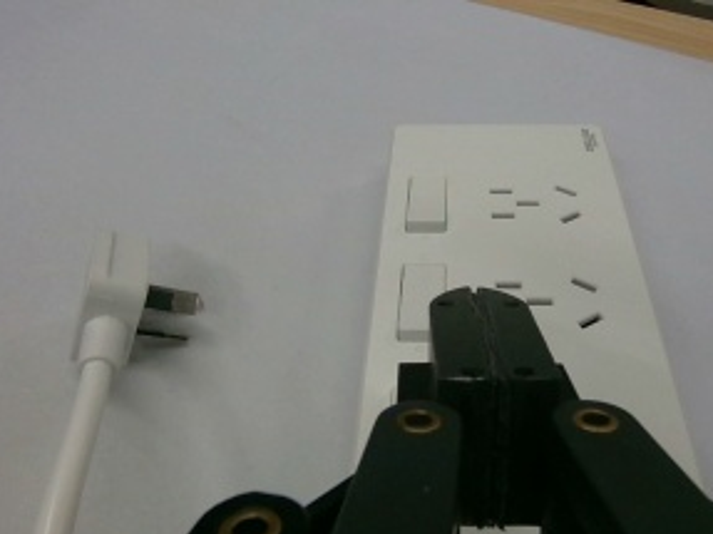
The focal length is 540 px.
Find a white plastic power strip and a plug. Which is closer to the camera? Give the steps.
White plastic power strip: at (505, 219), depth ≈ 18.5 cm
Plug: at (122, 294), depth ≈ 15.8 cm
Depths: 15.8 < 18.5
Closer to the camera: plug
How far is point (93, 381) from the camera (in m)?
0.142
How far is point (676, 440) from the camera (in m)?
0.135
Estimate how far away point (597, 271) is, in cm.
16.9
